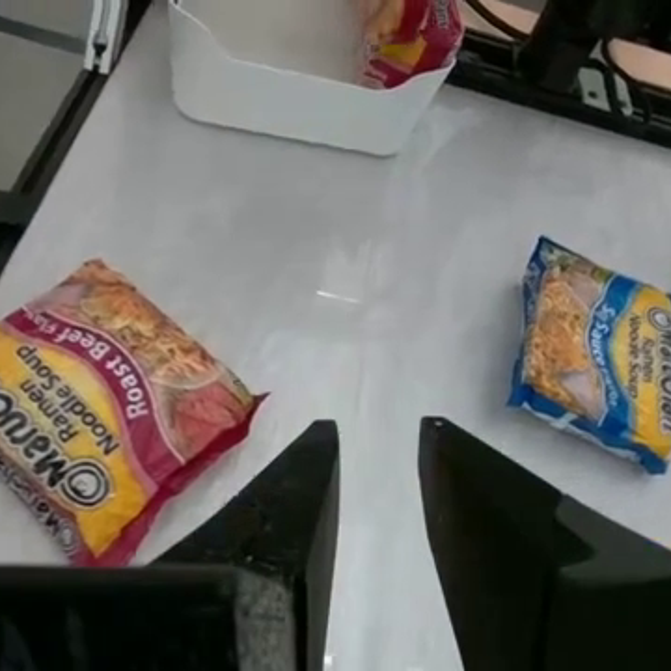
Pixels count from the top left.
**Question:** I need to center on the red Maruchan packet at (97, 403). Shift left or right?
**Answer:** left

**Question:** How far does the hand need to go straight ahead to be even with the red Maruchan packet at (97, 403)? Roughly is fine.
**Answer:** about 6 inches

